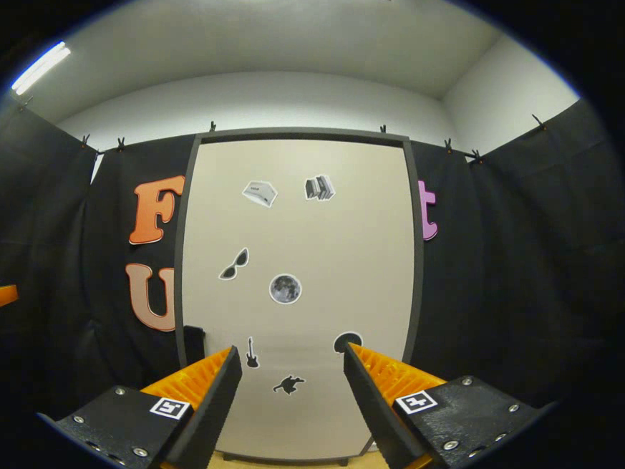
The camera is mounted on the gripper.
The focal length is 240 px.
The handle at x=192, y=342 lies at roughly 28.3 cm from the camera.
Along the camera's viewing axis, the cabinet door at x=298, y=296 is 32.5 cm out.
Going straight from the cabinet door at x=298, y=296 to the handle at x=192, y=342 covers 18.9 cm.
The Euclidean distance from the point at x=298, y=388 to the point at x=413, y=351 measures 85.9 cm.
